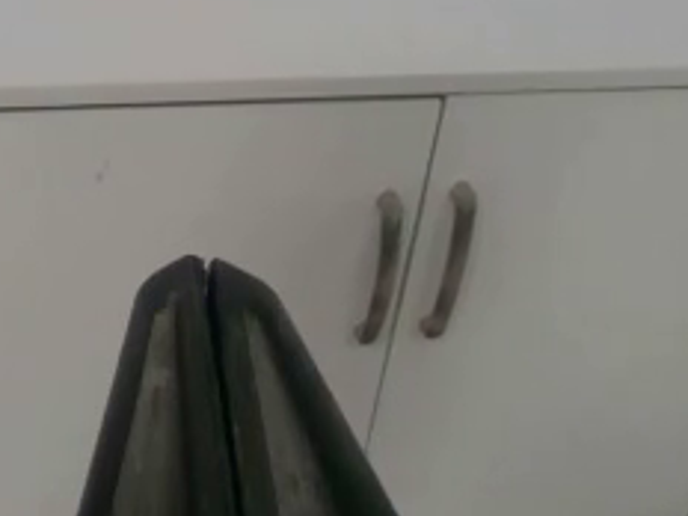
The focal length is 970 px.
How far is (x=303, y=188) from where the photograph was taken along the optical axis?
0.408 m

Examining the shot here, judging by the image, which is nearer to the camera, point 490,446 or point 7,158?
point 7,158

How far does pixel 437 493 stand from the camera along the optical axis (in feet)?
1.782

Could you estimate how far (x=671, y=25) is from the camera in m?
0.472

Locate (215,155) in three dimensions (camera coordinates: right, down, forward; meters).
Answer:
(-0.052, -0.041, 0.387)

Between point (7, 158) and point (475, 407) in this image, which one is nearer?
point (7, 158)

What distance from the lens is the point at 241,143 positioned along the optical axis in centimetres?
38.8

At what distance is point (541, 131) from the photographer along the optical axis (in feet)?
1.401

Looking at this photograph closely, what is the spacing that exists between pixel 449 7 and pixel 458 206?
9.5 cm

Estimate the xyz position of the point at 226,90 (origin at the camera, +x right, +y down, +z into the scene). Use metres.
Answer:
(-0.046, -0.064, 0.374)

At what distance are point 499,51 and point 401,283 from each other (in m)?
0.106

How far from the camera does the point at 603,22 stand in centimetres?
46.4

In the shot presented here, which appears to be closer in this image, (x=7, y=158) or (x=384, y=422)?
(x=7, y=158)

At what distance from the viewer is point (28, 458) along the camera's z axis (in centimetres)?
44.8

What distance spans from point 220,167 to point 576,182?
15.7 cm

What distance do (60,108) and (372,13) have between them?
0.155 metres

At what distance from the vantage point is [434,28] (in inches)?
17.27

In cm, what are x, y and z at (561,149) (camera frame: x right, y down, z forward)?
(8.7, -4.4, 43.6)

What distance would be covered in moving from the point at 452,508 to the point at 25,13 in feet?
1.138

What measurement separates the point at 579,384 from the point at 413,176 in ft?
0.539

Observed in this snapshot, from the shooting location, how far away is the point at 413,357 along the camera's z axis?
0.480 m
